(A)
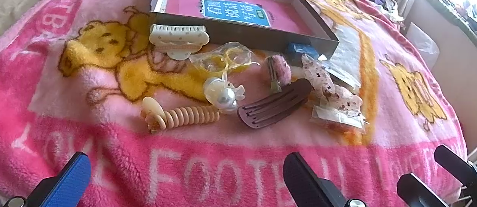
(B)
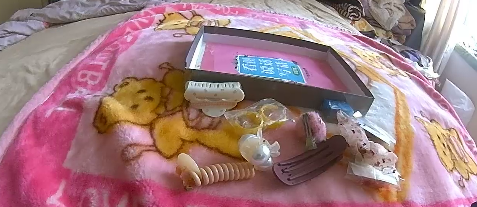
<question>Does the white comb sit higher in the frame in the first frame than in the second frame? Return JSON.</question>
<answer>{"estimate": "yes"}</answer>
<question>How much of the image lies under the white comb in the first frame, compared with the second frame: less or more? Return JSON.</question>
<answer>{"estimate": "more"}</answer>
